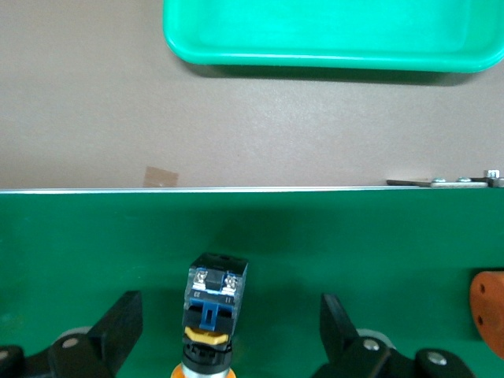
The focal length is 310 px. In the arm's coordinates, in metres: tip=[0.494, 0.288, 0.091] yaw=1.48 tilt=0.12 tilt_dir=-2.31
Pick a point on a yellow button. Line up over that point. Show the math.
Yellow button: pixel (212, 311)
Where the gripper would land: (233, 301)
Gap right in the image ≈ -0.009 m
Gap up in the image ≈ 0.001 m
Image right, in the arm's axes = (cos(yaw), sin(yaw)) = (cos(1.48), sin(1.48)) = (0.091, 0.996)
Image up, in the arm's axes = (-sin(yaw), cos(yaw)) = (-0.996, 0.091)
Move = gap right * image right + gap up * image up = -0.009 * (0.091, 0.996) + 0.001 * (-0.996, 0.091) = (-0.002, -0.009) m
New position = tip + move = (0.494, 0.288) + (-0.002, -0.009) = (0.492, 0.279) m
Length of the move = sqrt((-0.002)^2 + (-0.009)^2) = 0.009 m
Lined up already (within 0.02 m)? 0.009 < 0.02, so yes
